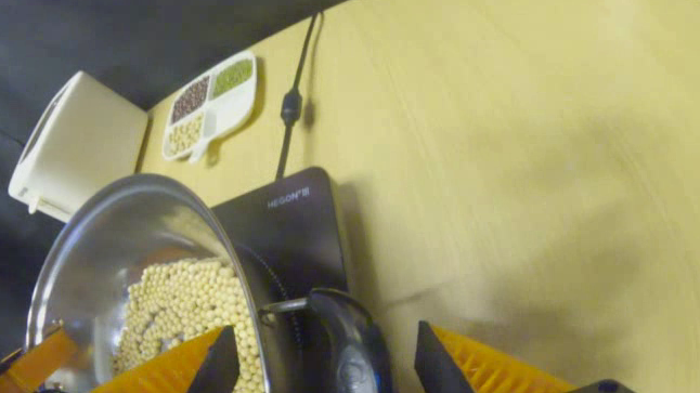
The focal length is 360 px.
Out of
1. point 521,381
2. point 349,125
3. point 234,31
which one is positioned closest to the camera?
point 521,381

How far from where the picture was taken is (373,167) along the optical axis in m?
0.227

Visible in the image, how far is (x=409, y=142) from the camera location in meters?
0.225

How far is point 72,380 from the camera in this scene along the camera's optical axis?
7.37 inches

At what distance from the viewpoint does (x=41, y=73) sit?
385 mm

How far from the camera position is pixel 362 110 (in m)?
0.259

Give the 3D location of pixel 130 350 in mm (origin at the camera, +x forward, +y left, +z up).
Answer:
(216, 176, -144)

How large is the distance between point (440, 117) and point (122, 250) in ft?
0.875

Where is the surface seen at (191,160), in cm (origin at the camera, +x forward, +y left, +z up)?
(35.3, 17.4, 4.5)

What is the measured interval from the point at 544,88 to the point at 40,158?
1.645ft

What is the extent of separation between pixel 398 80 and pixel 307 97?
0.090 metres

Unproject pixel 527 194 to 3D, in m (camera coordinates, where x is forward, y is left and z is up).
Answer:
(0.176, -0.099, 0.001)

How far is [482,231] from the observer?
17.7cm

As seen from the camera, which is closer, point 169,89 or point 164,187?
point 164,187

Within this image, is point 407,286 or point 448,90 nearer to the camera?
point 407,286

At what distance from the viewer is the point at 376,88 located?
265mm

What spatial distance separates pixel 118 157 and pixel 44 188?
128 mm

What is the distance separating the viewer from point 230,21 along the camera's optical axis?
0.424m

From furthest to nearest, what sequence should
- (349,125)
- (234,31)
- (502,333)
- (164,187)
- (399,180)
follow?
(234,31), (349,125), (399,180), (164,187), (502,333)

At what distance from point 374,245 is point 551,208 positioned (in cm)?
10.4

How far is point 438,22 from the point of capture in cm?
27.6

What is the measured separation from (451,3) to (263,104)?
0.754 feet

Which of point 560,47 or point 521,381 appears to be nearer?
point 521,381
